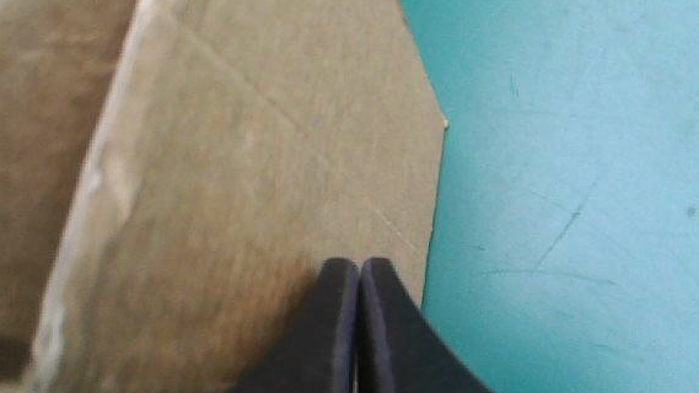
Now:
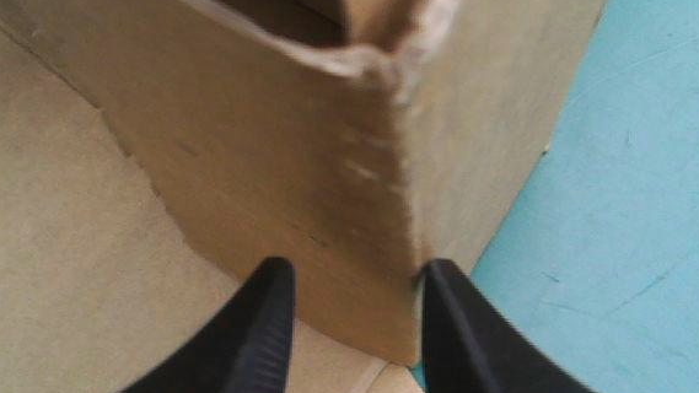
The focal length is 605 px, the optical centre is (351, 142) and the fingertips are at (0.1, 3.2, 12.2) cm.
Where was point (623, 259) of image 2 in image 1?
[537, 208]
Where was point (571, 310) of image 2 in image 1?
[502, 272]
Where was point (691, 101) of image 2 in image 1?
[562, 25]
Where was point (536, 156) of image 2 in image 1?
[439, 136]
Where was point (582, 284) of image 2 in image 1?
[506, 244]
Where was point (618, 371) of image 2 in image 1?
[559, 317]
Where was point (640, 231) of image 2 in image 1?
[546, 175]
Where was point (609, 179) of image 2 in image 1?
[506, 133]
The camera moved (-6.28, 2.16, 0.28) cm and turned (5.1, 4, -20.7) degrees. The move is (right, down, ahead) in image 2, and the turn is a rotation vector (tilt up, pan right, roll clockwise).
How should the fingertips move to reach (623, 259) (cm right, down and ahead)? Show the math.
Same point in image 1: (537, 208)
Lens distortion: small
With the camera's turn undone = (537, 208) rotated by (-5.1, -4, 20.7) degrees = (451, 315)
Shift in x = 451 - 623 = -172 px
Pixels from centre = 451 - 351 = 100 px
Depth = (focal length * move right - pixels from centre * move ahead) / shift = (605 * (-6.28) - 100 * 0.28) / (-172) = (-3799.4 - 28) / (-172) = -3827.4 / (-172) = 22.3 cm
Right of the camera = (x - centre x) * depth / focal length = (623 - 351) * 22.3 / 605 = 10.0 cm
Down from the camera = (y - centre y) * depth / focal length = (259 - 142) * 22.3 / 605 = 4.3 cm
Offset = (right, down, depth) - fingertips = (10.0, 4.3, 22.3) - (0.1, 3.2, 12.2) = (9.9, 1.1, 10.1) cm
Between the fingers? no
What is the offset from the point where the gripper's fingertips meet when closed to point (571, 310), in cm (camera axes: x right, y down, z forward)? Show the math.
Same point in image 1: (502, 272)
Lens distortion: small
With the camera's turn undone = (502, 272) rotated by (-5.1, -4, 20.7) degrees = (396, 365)
Shift in x = 396 - 571 = -175 px
Pixels from centre = 396 - 351 = 45 px
Depth = (focal length * move right - pixels from centre * move ahead) / shift = (605 * (-6.28) - 45 * 0.28) / (-175) = (-3799.4 - 12.6) / (-175) = -3812 / (-175) = 21.8 cm
Right of the camera = (x - centre x) * depth / focal length = (571 - 351) * 21.8 / 605 = 7.9 cm
Down from the camera = (y - centre y) * depth / focal length = (310 - 142) * 21.8 / 605 = 6.1 cm
Offset = (right, down, depth) - fingertips = (7.9, 6.1, 21.8) - (0.1, 3.2, 12.2) = (7.8, 2.9, 9.6) cm
Between the fingers? no
